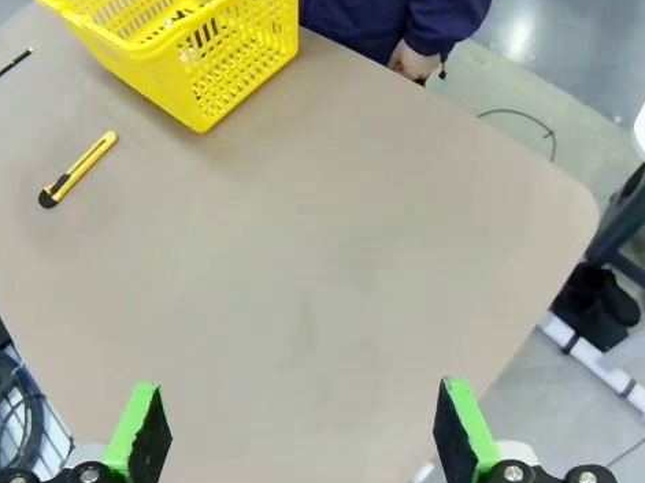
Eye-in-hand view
Say how far point x=22, y=335 is from point x=48, y=43.
[A] 605 millimeters [B] 1157 millimeters
=> [A] 605 millimeters
How far do you reckon point x=519, y=409 is from point x=174, y=423?
[A] 4502 millimeters [B] 9188 millimeters [C] 2206 millimeters [D] 1081 millimeters
=> [D] 1081 millimeters
which is nearer, point x=174, y=423 or point x=48, y=43
[A] point x=48, y=43 [B] point x=174, y=423
=> [B] point x=174, y=423
Distance of point x=67, y=283 relative to point x=299, y=404?
[A] 323 millimeters [B] 550 millimeters [C] 937 millimeters [D] 1597 millimeters
=> [A] 323 millimeters
From the camera's point of view, is point x=67, y=283 more than 1000 millimeters away?
[A] Yes [B] No
=> [B] No
I need to know if point x=22, y=335 is closer than 230 millimeters to the camera.
[A] Yes [B] No
=> [B] No
In this picture, how far from the camera is point x=519, y=409?
[A] 1247 millimeters [B] 825 millimeters [C] 1886 millimeters [D] 2851 millimeters
=> [A] 1247 millimeters
